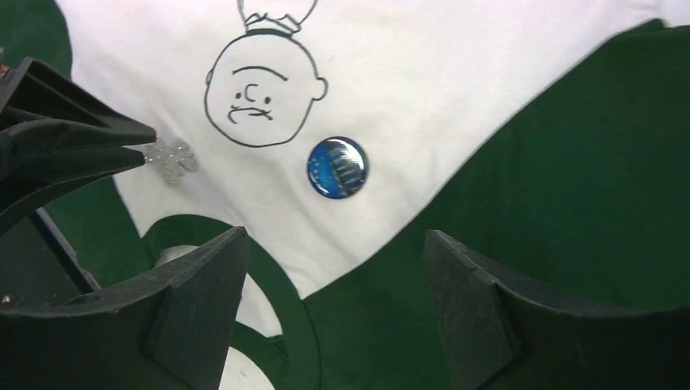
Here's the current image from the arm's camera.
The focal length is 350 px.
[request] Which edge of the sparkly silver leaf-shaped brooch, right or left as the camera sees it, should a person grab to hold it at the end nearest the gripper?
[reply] Right.
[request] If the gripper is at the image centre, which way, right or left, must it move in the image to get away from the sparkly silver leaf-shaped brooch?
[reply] Right.
